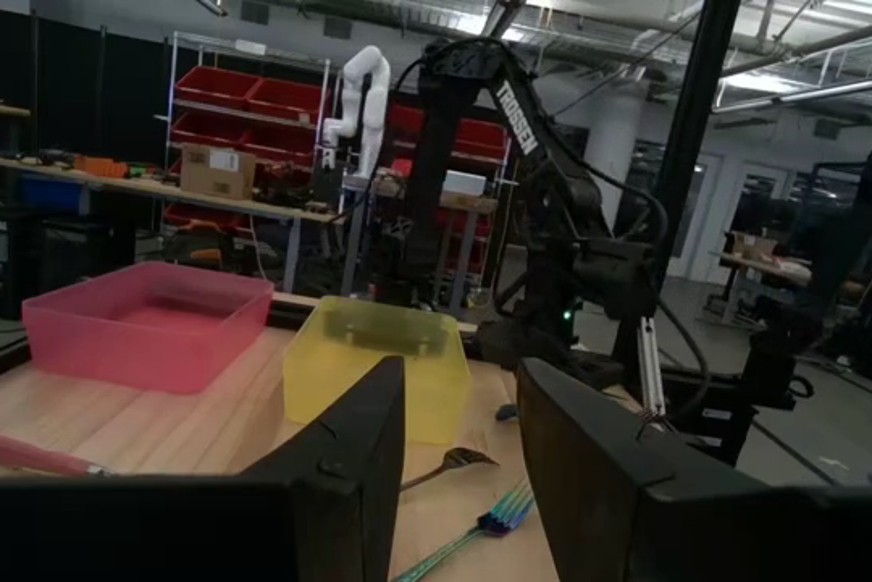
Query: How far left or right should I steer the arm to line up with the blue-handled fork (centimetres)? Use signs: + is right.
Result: 6
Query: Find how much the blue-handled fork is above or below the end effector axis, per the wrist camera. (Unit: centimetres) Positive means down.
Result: 26
